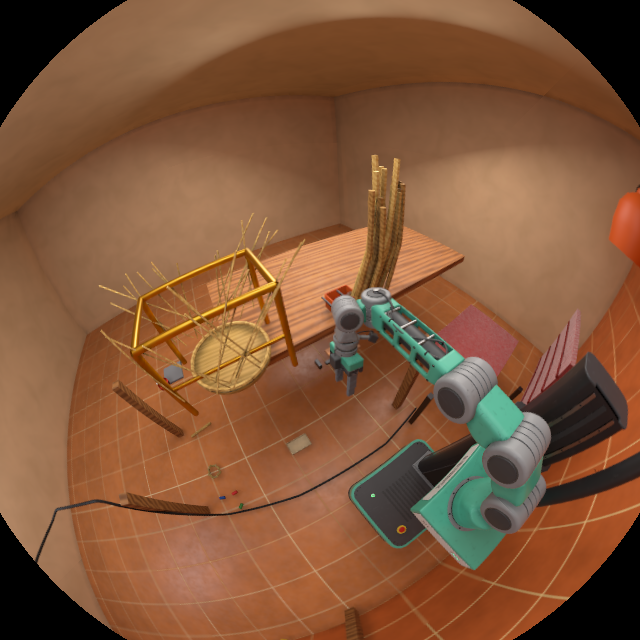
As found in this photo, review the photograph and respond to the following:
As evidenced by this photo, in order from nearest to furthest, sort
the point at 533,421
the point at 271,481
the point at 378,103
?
1. the point at 533,421
2. the point at 271,481
3. the point at 378,103

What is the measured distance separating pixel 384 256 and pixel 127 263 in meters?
3.361

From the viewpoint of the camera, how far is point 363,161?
272.4 cm

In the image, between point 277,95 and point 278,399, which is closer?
point 278,399

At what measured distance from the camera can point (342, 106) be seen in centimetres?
234.1

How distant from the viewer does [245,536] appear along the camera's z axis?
87.1 centimetres

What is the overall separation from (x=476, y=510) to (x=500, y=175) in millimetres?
2460

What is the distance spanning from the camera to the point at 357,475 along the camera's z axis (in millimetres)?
1166

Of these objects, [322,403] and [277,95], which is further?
[277,95]

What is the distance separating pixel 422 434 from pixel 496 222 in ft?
6.821

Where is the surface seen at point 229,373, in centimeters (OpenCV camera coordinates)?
(-35.4, 20.9, 81.7)

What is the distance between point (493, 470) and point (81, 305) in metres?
4.370

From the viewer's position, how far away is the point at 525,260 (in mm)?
1493

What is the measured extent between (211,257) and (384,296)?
10.720 ft

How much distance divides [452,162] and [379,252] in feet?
6.607

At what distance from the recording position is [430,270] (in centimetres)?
128.7

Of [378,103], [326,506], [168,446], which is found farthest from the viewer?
[378,103]

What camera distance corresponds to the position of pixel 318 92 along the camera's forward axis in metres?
2.027

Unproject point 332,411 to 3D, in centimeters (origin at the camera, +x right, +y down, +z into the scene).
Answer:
(8.9, 65.0, 151.0)

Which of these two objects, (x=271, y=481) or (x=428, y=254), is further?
(x=428, y=254)

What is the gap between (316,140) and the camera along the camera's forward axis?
108.16 inches

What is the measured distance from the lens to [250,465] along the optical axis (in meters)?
1.237

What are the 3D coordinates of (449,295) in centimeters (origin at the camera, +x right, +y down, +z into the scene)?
(151.3, -28.6, 232.4)
